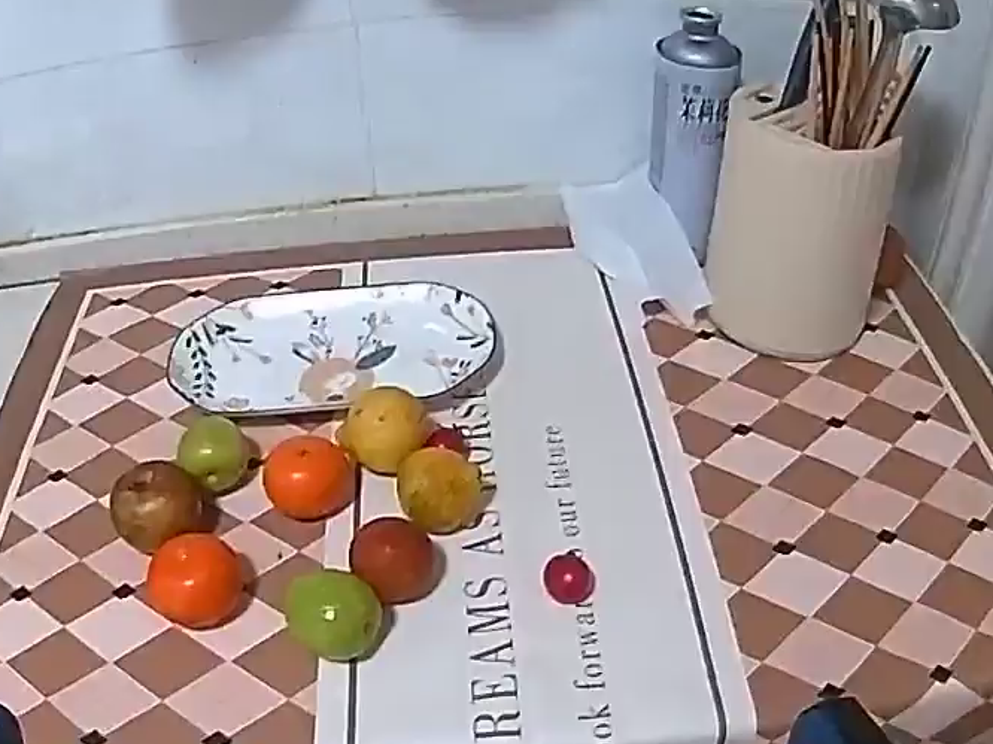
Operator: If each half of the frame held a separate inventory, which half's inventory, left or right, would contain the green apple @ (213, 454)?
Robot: left
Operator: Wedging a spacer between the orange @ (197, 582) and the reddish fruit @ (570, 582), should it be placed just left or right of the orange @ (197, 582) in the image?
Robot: right
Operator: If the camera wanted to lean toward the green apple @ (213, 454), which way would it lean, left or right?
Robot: left
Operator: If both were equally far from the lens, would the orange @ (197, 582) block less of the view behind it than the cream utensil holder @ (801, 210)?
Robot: yes
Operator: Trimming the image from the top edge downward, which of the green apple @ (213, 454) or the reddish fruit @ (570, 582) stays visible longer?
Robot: the reddish fruit
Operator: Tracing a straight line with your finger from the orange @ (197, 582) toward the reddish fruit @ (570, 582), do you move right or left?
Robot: right
